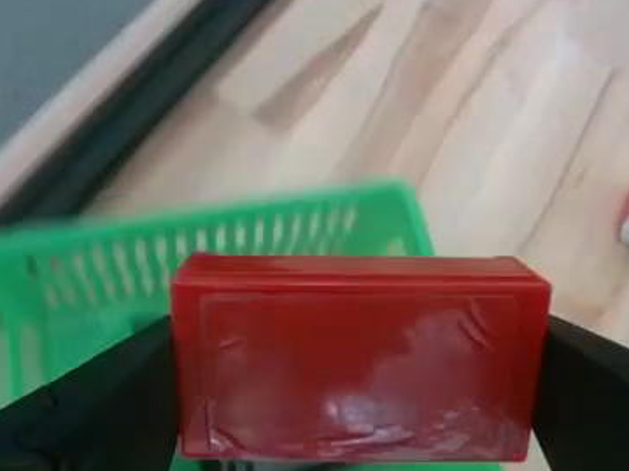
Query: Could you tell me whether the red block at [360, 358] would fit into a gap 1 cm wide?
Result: no
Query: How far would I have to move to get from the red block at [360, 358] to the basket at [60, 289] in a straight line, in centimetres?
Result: Looks like 14.9 cm.
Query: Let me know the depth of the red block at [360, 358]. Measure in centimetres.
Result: 9.1 cm from the camera.
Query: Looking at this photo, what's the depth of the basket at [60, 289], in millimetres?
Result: 204 mm, roughly.
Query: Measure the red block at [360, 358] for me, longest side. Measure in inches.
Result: Looks like 2.3 in.
